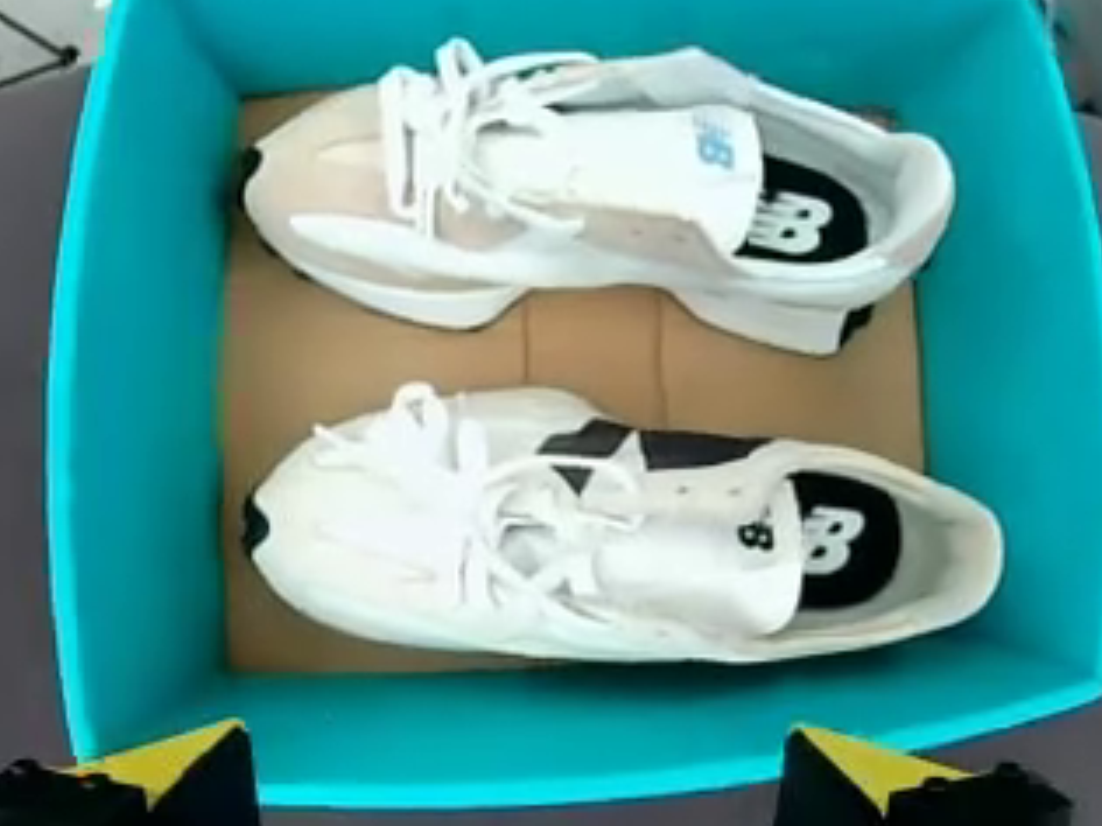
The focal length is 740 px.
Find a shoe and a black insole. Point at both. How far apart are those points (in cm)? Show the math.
Shoe: pixel (495, 519), depth: about 25.0 cm
Black insole: pixel (855, 519), depth: about 29.4 cm
Offset in the image plane: about 15.3 cm
Depth offset = 29.4 - 25.0 = 4.4 cm
Distance = sqrt(offset in the image plane^2 + depth offset^2) = sqrt(15.3^2 + 4.4^2) = 15.9 cm
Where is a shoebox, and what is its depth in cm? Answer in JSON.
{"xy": [201, 358], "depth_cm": 30.1}
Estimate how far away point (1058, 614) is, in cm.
24.0
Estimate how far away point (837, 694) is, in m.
0.25
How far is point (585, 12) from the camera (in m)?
0.27
